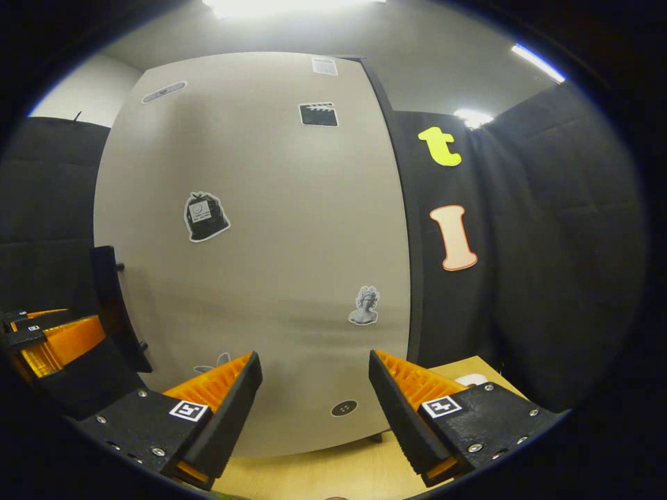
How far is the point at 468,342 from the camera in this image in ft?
2.383

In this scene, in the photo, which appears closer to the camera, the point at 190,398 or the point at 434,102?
the point at 190,398

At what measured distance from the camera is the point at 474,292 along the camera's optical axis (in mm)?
754

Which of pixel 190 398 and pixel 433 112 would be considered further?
pixel 433 112

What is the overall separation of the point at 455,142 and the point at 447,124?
0.163 m

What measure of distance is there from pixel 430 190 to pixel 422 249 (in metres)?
0.300

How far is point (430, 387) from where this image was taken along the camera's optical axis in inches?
3.31

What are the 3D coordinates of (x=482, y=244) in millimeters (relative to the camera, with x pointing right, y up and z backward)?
(628, 29, -788)

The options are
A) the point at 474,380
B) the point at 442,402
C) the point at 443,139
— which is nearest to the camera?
the point at 442,402

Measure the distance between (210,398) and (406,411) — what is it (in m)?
0.089

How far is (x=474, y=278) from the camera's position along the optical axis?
76.4 cm

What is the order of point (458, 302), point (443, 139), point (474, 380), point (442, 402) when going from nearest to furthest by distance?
point (442, 402), point (474, 380), point (458, 302), point (443, 139)

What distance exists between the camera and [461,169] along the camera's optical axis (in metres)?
0.876

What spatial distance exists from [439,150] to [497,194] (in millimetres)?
368

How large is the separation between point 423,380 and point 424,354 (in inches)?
31.29

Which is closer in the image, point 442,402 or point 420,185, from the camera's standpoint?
point 442,402

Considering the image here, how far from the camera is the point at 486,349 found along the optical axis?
2.383 ft

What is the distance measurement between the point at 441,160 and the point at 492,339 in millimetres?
952

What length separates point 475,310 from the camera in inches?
29.24

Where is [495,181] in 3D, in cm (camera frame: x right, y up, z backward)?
(76.2, 36.0, -79.2)

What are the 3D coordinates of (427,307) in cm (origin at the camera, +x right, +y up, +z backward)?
(35.3, -23.6, -75.2)

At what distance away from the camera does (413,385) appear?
0.295ft

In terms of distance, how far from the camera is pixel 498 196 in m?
0.782
